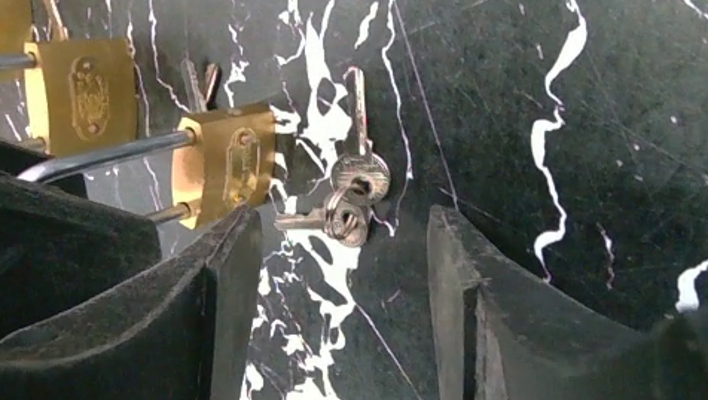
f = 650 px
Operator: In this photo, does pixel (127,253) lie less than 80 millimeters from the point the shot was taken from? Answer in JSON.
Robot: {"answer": false}
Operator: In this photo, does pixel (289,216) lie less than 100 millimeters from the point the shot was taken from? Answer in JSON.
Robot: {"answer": false}
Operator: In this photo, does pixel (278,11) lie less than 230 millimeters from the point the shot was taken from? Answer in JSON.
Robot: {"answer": true}
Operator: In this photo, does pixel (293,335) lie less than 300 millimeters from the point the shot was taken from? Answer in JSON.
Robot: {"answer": true}
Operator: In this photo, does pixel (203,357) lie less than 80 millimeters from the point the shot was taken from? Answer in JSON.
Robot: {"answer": false}
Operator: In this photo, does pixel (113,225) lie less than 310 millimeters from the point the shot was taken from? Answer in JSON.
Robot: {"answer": true}
